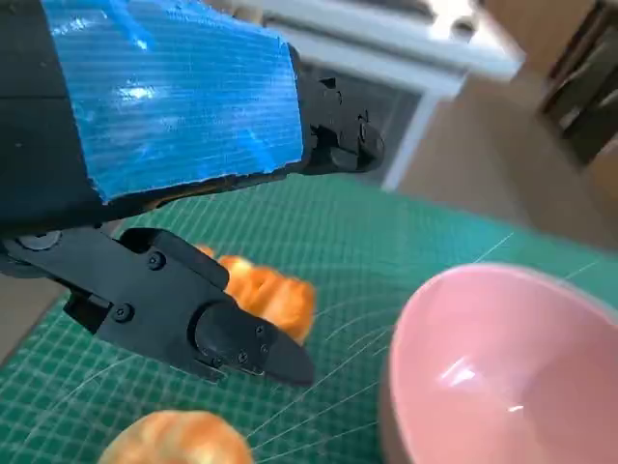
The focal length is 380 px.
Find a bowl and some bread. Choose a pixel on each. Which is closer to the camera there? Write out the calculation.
Bowl: pixel (500, 371), depth ~ 26.7 cm
Bread: pixel (166, 437), depth ~ 18.5 cm
Compare the depths: 18.5 < 26.7
Answer: bread
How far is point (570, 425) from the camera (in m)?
0.245
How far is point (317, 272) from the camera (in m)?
0.340
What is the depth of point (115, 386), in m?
0.236
